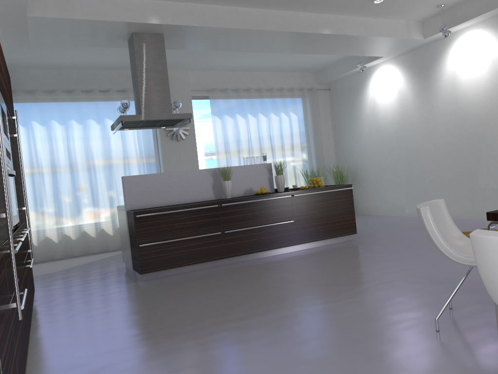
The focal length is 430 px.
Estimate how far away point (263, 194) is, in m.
6.180
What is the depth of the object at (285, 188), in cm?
683.5
